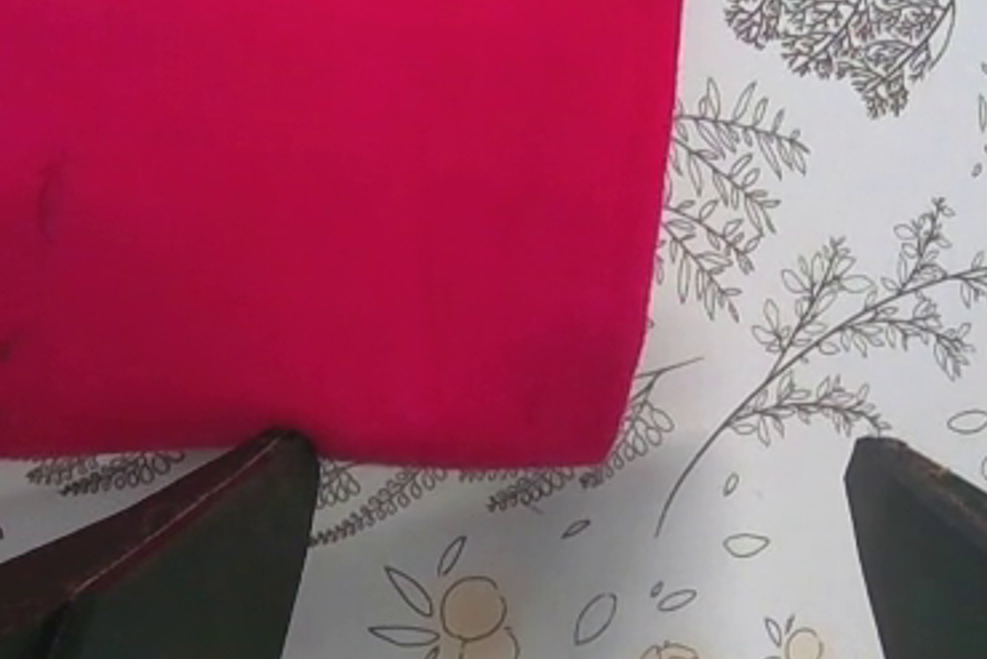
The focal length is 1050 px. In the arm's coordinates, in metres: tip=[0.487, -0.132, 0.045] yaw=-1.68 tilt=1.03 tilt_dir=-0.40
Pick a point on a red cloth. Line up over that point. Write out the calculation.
Red cloth: at (217, 30)
Spot straight below the gripper: (544, 456)
Offset right in the image ≈ -0.050 m
Offset up in the image ≈ 0.056 m
Image right, in the arm's axes = (cos(yaw), sin(yaw)) = (cos(-1.68), sin(-1.68)) = (-0.109, -0.994)
Image up, in the arm's axes = (-sin(yaw), cos(yaw)) = (0.994, -0.109)
Move = offset right × image right + offset up × image up = -0.050 × (-0.109, -0.994) + 0.056 × (0.994, -0.109) = (0.061, 0.044) m
New position = tip + move = (0.487, -0.132) + (0.061, 0.044) = (0.548, -0.088) m
Length of the move = √(0.061² + 0.044²) = 0.075 m
Lined up before moving (within 0.02 m)? 0.075 ≥ 0.02, so no
